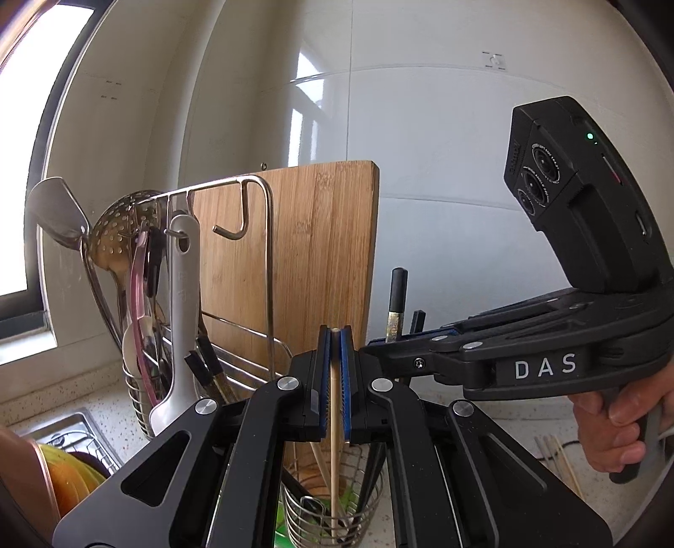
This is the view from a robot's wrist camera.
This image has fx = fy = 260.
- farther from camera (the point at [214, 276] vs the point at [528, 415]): The point at [528, 415].
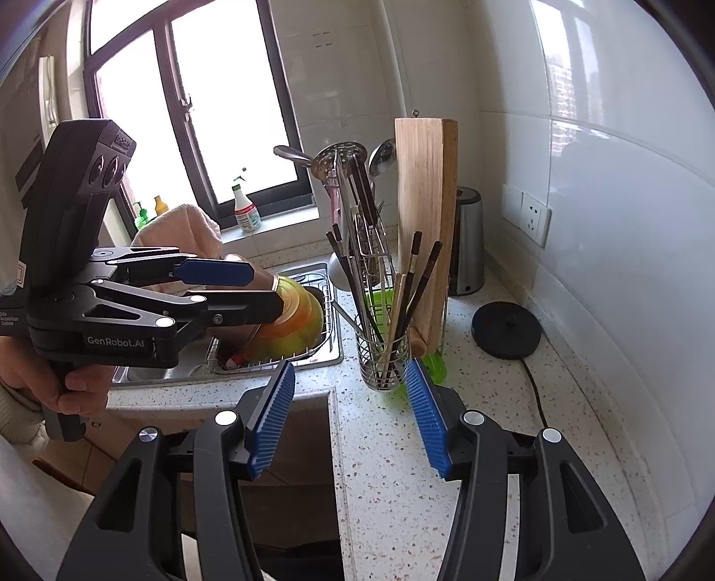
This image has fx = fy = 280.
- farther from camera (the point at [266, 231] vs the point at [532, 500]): The point at [266, 231].
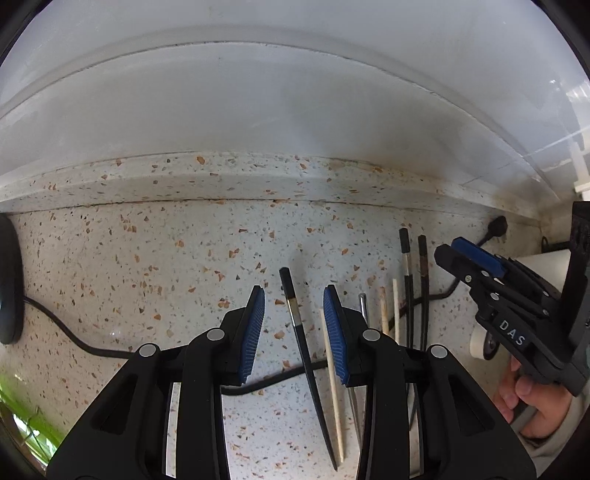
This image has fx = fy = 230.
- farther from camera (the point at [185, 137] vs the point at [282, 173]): The point at [282, 173].
